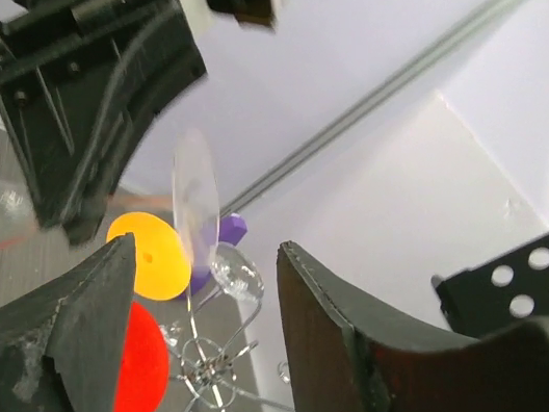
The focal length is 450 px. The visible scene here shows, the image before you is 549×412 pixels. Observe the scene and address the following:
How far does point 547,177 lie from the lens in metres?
0.78

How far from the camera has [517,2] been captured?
911mm

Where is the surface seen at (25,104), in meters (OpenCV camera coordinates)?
(-0.122, -0.050, 0.205)

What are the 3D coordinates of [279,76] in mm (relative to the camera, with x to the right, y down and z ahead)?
(7, -265, 925)

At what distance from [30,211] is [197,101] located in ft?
2.45

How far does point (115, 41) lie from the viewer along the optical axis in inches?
8.13

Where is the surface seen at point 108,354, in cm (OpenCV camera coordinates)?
(-4.1, 3.7, 10.7)

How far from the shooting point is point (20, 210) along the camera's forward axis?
20.5 centimetres

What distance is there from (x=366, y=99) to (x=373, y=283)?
40.9 cm

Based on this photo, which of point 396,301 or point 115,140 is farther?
point 396,301

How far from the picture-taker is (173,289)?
0.34 metres

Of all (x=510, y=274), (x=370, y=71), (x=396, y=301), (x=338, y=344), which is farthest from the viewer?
(x=370, y=71)

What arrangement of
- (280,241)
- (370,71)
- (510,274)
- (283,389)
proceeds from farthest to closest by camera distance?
(280,241) > (370,71) > (283,389) > (510,274)

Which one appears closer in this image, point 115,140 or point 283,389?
point 115,140

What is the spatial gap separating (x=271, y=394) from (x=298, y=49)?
68.7 cm

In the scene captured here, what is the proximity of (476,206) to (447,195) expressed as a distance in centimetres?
5.5

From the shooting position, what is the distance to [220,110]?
3.108 ft

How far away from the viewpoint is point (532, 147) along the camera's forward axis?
805 mm

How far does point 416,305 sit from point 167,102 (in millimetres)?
691

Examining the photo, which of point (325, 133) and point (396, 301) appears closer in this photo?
point (396, 301)

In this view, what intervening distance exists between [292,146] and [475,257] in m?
0.47

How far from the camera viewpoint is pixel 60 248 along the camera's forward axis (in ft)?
2.30

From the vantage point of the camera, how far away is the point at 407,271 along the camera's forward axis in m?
0.85
